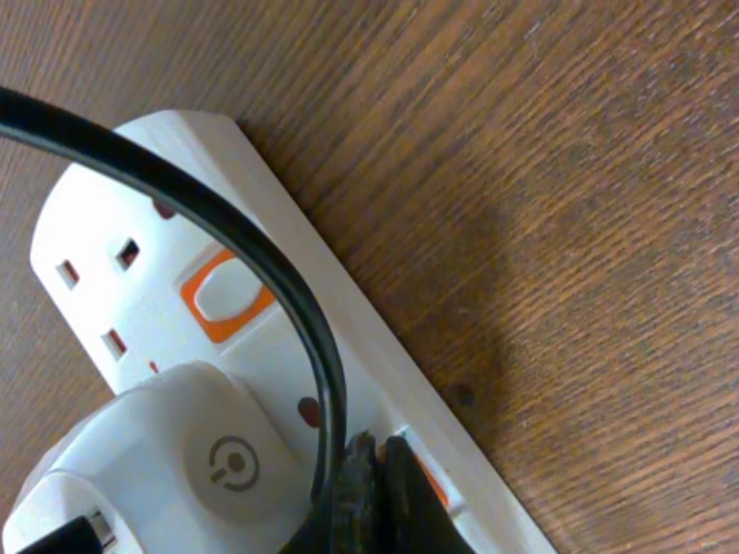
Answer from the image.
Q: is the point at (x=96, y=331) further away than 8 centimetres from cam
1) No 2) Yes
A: 2
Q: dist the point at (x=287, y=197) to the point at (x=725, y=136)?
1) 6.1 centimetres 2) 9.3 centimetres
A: 2
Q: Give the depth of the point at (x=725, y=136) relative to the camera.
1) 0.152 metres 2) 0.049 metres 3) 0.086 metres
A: 3
